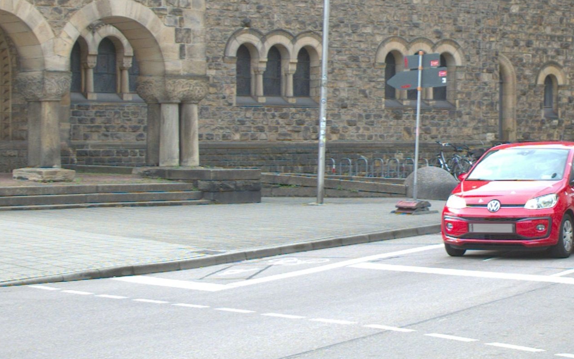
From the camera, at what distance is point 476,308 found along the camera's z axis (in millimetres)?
14084

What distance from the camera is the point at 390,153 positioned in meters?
44.0

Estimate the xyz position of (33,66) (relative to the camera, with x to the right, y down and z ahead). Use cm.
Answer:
(-574, -253, 3509)

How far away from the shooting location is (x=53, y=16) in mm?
29288

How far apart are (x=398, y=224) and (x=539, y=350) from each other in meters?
14.8

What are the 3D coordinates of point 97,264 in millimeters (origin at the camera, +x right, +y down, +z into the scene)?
(-2258, 1003, 18486)

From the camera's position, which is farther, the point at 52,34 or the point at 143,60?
the point at 143,60

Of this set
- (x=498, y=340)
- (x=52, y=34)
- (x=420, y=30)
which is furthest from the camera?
(x=420, y=30)

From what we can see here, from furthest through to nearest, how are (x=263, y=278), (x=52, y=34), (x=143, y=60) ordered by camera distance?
(x=143, y=60) > (x=52, y=34) > (x=263, y=278)

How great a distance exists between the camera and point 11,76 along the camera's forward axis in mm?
34819

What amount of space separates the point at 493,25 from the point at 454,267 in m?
28.8

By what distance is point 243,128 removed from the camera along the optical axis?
41.0 m

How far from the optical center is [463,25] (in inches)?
1809

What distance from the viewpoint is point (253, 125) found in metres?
41.1

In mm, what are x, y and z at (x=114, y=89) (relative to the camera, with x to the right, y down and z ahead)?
(-4347, -2241, 39039)

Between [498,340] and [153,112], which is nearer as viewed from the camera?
[498,340]

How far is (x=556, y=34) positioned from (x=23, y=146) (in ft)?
70.1

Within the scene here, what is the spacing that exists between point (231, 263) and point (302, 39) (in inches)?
910

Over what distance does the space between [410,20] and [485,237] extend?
25.5 meters

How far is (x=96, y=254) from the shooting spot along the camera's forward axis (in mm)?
19585

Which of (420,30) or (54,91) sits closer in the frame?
(54,91)

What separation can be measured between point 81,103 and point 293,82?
8.22 m

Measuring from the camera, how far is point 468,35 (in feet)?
151
